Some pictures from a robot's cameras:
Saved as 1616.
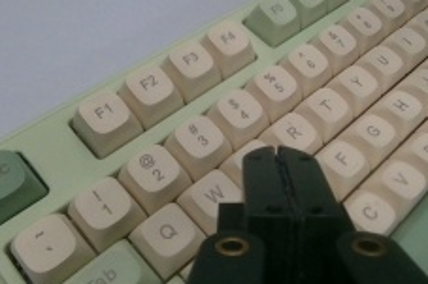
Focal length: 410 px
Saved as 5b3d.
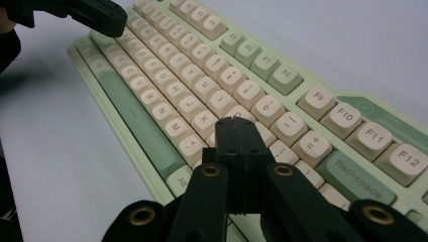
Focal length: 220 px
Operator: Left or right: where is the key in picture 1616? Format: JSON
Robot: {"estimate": "left"}
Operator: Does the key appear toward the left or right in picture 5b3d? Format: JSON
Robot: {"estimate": "right"}
